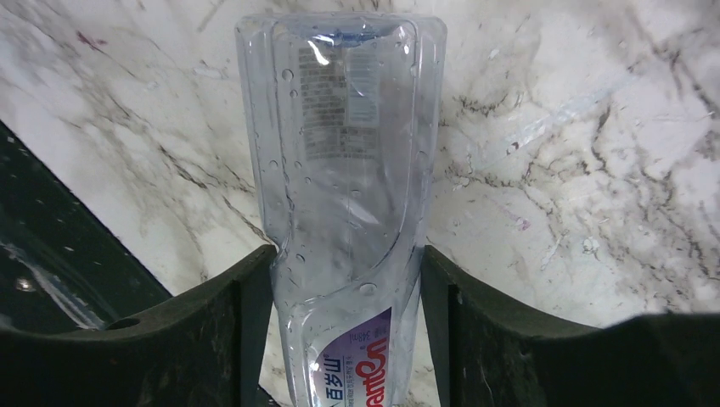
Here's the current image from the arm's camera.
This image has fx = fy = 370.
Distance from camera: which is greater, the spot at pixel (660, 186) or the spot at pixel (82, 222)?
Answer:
spot at pixel (82, 222)
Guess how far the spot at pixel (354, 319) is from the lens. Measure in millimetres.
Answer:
157
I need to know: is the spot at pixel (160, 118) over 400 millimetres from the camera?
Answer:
no
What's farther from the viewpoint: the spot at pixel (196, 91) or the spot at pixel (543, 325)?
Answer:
spot at pixel (196, 91)
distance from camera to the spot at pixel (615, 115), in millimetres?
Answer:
148
